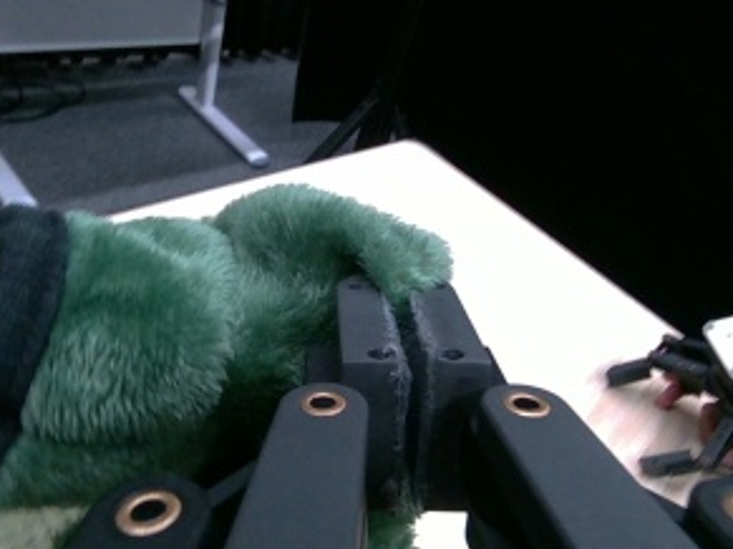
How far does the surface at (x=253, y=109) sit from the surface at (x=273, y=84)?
265mm
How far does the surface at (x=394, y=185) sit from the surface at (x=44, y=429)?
632mm
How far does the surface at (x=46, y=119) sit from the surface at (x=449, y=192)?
1527mm
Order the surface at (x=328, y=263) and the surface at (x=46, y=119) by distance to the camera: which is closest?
the surface at (x=328, y=263)
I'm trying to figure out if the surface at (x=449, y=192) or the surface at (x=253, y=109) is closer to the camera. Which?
the surface at (x=449, y=192)
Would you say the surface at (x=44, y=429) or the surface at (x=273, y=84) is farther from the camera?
the surface at (x=273, y=84)
